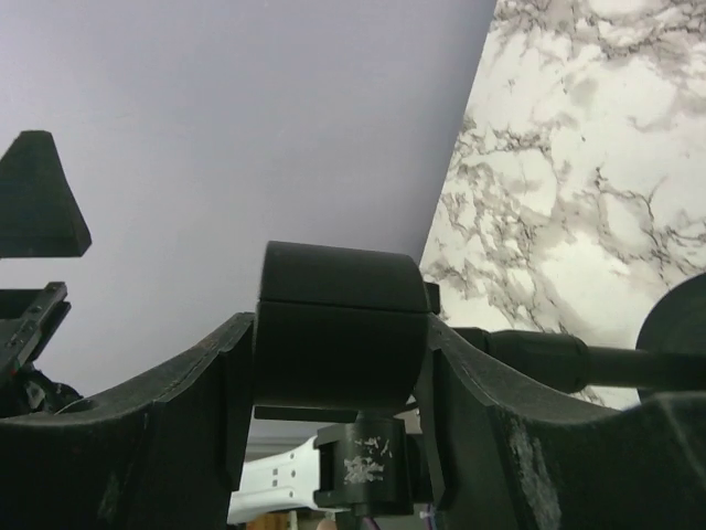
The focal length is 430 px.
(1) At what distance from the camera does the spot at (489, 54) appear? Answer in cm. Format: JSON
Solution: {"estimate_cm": 48.7}
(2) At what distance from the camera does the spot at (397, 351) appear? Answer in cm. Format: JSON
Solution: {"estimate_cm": 11.6}
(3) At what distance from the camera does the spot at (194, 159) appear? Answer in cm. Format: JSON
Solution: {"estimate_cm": 53.3}
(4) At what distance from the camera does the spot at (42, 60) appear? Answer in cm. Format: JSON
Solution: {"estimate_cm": 46.2}
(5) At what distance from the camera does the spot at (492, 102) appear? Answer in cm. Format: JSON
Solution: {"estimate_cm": 46.9}
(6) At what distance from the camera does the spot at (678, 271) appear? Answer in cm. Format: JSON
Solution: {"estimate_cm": 24.9}
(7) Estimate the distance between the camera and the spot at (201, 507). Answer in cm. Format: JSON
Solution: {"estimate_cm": 8.8}
